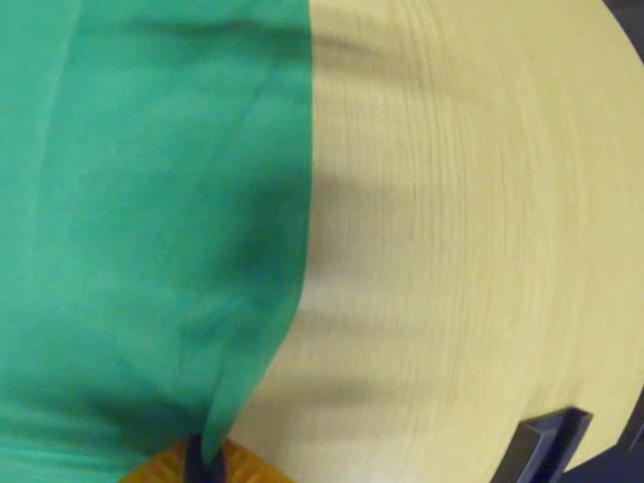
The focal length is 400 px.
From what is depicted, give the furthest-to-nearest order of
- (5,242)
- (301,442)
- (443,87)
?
(443,87)
(301,442)
(5,242)

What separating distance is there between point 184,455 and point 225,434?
19 mm

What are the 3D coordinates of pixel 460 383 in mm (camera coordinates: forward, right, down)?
(155, 65, 66)

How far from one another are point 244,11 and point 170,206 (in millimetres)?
96

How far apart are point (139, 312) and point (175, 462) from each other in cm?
6.0

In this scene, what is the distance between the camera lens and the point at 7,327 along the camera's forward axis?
0.10 meters

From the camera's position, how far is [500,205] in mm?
161

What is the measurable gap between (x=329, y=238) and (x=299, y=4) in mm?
112

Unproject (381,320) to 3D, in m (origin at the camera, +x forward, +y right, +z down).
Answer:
(0.142, 0.023, 0.032)

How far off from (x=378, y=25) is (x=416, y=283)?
0.408ft

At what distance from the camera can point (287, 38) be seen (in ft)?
0.44

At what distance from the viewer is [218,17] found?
12.7 cm

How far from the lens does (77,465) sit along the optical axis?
0.351 ft

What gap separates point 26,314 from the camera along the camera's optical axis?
0.10m

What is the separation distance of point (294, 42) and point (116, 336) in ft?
0.46

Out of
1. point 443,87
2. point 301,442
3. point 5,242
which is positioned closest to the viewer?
point 5,242

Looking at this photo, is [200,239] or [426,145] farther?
[426,145]

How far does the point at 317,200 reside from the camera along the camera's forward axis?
0.14 metres

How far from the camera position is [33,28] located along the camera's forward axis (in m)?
0.10

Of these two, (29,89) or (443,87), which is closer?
(29,89)

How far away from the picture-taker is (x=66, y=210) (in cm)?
10.9

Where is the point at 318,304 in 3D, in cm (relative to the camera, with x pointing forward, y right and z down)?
(13.5, -0.1, 2.4)
